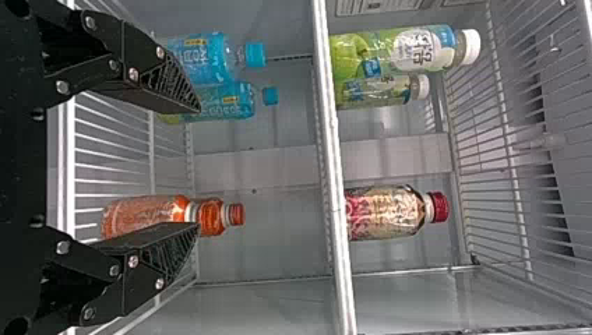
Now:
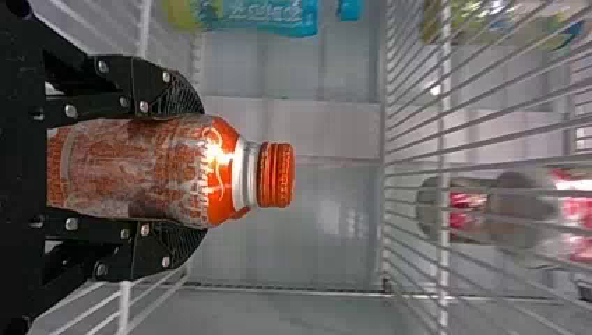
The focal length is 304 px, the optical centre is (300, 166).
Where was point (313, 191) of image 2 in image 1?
[277, 211]
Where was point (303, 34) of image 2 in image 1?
[245, 116]
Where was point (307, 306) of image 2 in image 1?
[275, 288]
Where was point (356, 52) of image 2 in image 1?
[297, 109]
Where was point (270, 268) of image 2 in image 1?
[254, 268]
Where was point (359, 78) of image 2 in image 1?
[301, 127]
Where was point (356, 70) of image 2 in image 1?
[298, 122]
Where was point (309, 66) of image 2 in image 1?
[265, 123]
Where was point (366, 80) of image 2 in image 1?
[306, 127]
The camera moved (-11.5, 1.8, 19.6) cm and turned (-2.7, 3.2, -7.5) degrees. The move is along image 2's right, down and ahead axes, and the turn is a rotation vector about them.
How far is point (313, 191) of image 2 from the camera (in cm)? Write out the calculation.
In image 1: (277, 211)
Lens distortion: small
With the camera's turn undone = (277, 211) rotated by (2.7, -3.2, 7.5) degrees = (255, 192)
Shift in x = 255 - 313 = -58 px
Pixels from centre = 255 - 300 = -45 px
Depth = (focal length · move right - pixels from centre · move ahead) / shift = (304 · (-11.5) - (-45) · 19.6) / (-58) = (-3496 - (-882)) / (-58) = -2614 / (-58) = 45.1 cm
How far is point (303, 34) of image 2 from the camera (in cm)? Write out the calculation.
In image 1: (245, 116)
Lens distortion: small
With the camera's turn undone = (245, 116) rotated by (2.7, -3.2, 7.5) degrees = (235, 93)
Shift in x = 235 - 303 = -68 px
Pixels from centre = 235 - 300 = -65 px
Depth = (focal length · move right - pixels from centre · move ahead) / shift = (304 · (-11.5) - (-65) · 19.6) / (-68) = (-3496 - (-1274)) / (-68) = -2222 / (-68) = 32.7 cm
